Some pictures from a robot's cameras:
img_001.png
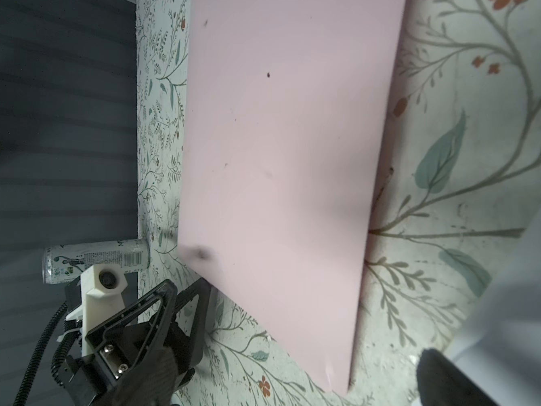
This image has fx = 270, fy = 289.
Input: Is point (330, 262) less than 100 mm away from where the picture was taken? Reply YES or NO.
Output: NO
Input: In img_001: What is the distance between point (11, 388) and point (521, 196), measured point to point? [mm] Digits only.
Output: 808
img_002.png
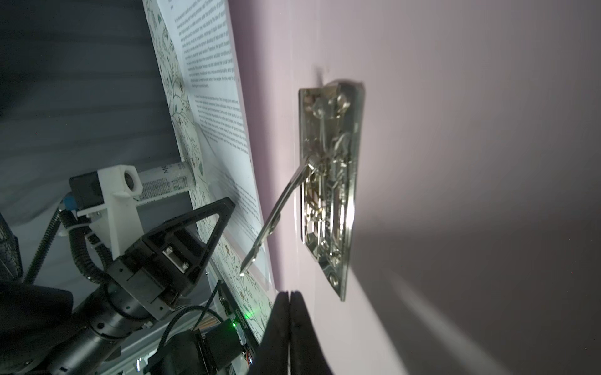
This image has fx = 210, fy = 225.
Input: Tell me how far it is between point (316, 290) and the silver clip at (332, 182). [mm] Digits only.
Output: 88
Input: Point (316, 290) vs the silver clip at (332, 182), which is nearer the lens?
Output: silver clip at (332, 182)
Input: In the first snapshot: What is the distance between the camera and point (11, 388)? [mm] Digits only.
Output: 556
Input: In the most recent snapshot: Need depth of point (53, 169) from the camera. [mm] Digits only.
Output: 405
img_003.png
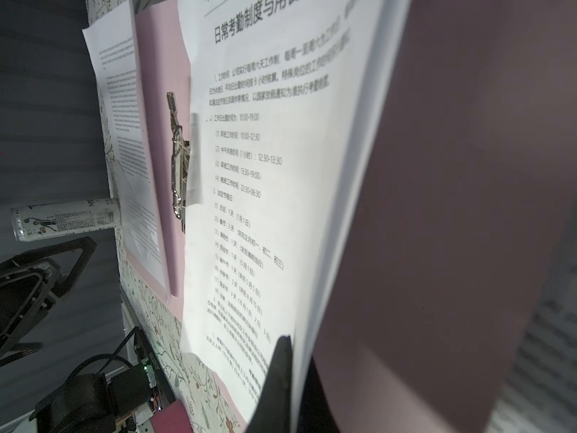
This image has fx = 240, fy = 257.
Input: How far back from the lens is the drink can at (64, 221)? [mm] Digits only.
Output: 437
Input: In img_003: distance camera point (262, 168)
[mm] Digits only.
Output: 119
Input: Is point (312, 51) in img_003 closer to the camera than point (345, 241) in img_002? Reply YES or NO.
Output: YES
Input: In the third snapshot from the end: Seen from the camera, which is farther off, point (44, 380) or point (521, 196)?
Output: point (44, 380)
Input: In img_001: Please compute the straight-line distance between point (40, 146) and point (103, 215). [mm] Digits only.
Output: 156
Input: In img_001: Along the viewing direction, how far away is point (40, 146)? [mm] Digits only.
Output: 559
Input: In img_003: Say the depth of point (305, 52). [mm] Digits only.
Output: 88
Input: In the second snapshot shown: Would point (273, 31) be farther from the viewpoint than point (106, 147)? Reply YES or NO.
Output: NO
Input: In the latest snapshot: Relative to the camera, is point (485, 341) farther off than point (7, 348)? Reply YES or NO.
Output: NO
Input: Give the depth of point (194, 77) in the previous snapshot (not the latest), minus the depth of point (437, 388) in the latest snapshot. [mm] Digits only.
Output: 156
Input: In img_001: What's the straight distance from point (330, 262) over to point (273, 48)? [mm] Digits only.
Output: 142
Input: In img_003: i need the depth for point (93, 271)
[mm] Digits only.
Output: 621
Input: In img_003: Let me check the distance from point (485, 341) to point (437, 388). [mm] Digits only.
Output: 28
